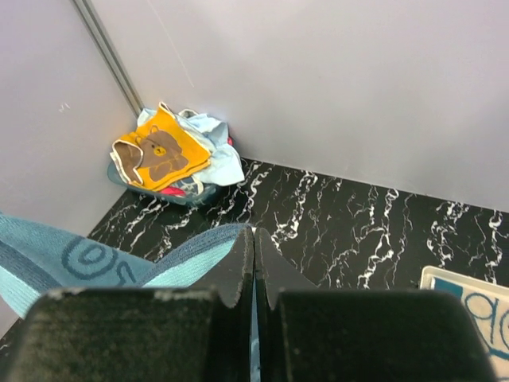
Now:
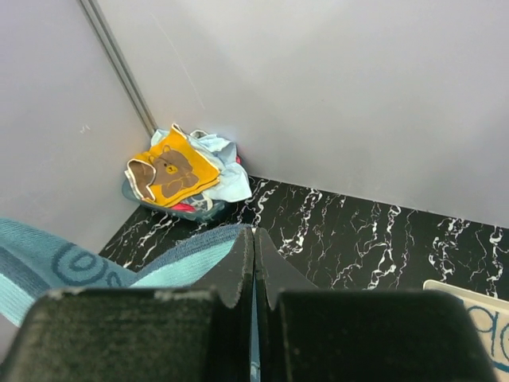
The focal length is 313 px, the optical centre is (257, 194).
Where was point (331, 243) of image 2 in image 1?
[326, 228]
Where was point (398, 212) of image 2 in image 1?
[395, 195]
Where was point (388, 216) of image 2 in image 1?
[385, 199]
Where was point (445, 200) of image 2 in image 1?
[445, 183]
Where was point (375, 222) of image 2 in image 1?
[372, 206]
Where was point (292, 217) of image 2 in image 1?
[286, 201]
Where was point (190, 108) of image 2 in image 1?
[178, 86]
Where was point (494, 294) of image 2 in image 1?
[493, 280]
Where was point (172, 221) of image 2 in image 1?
[161, 206]
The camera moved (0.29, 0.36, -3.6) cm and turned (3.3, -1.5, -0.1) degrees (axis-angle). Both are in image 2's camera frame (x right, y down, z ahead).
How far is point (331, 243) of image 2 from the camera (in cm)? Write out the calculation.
In image 1: (326, 228)
Lens distortion: small
Without the rotation = (326, 228) rotated by (-3.3, 1.5, 0.1) degrees = (335, 247)
Parallax in x = 335 - 331 = 4 px, too small to triangulate
Depth by eye ≈ 76.4 cm
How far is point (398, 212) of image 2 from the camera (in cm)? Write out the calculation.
In image 1: (395, 195)
Lens distortion: small
Without the rotation = (395, 195) rotated by (-3.3, 1.5, 0.1) degrees = (405, 213)
Parallax in x = 405 - 398 = 7 px, too small to triangulate
Depth by eye ≈ 79.0 cm
